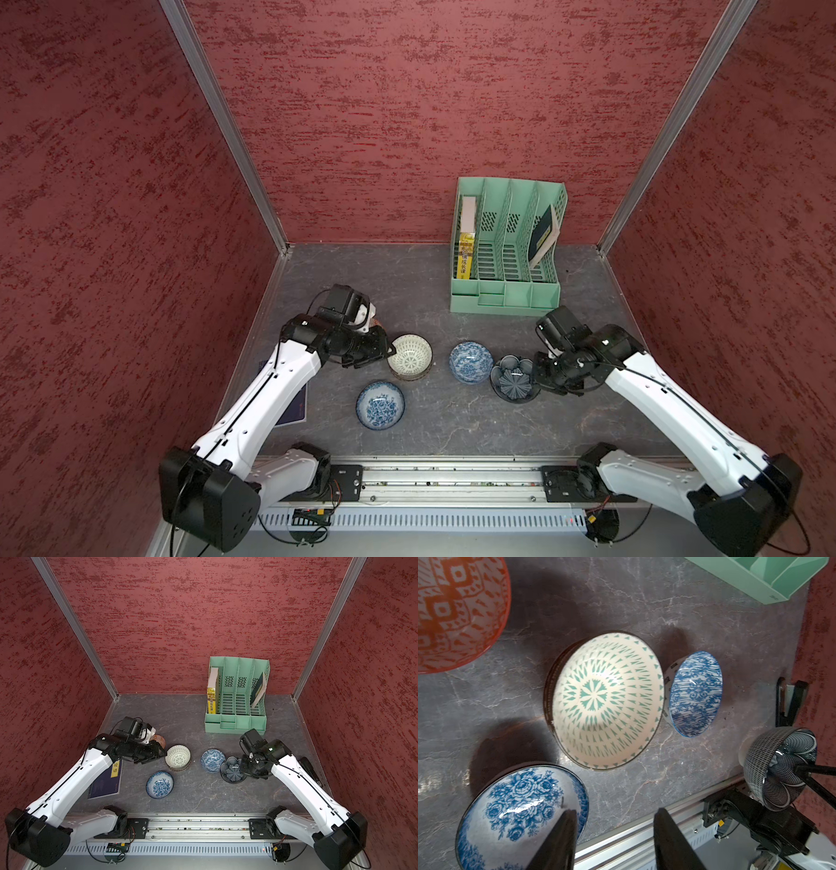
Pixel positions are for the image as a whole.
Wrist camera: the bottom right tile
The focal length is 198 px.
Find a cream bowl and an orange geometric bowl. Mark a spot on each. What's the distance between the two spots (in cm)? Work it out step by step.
Cream bowl: pixel (606, 700), depth ≈ 22.5 cm
Orange geometric bowl: pixel (418, 599), depth ≈ 15.8 cm
Offset across the image ≈ 16.6 cm
Depth offset = 22.5 − 15.8 = 6.7 cm
Straight-line distance = √(offset across the image² + depth offset²) = √(16.6² + 6.7²) = 17.9 cm
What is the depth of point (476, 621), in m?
0.17
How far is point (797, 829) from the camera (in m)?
0.36
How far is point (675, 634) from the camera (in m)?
0.32
